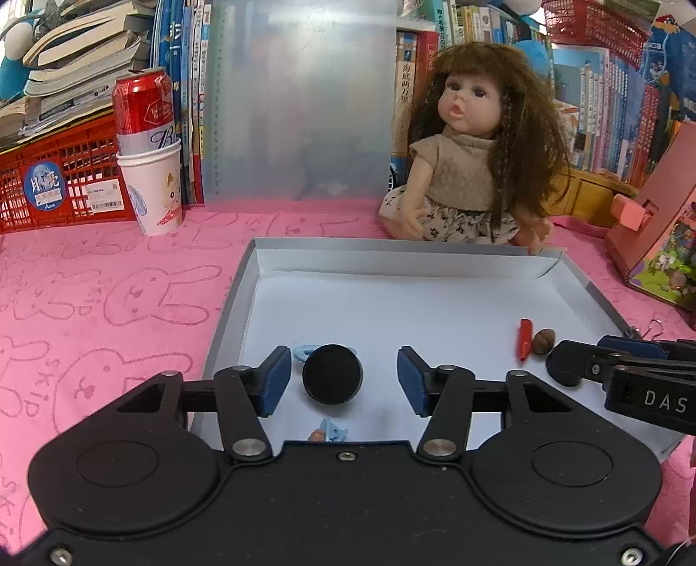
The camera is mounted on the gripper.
Compare the depth of the surface at (x=301, y=436) and the surface at (x=618, y=306). Which is farther? -> The surface at (x=618, y=306)
What depth does the camera see the surface at (x=391, y=148) at? [centimetres] -> 37.4 centimetres
In this picture, how far from the camera is the surface at (x=408, y=19)? [centimetres] -> 30.1 centimetres
Tell me: the surface at (x=483, y=11) or the surface at (x=94, y=129), which is nearer the camera? -> The surface at (x=94, y=129)
How far does the surface at (x=150, y=281) lie from the point of view of this shot? [centimetres] -> 25.3 centimetres
Estimate the real-world distance between the surface at (x=301, y=436) and the surface at (x=618, y=306). [centimetres] -> 35.2 centimetres
Please give distance of the surface at (x=391, y=148) from the surface at (x=94, y=129). [centimetres] -> 38.0 centimetres
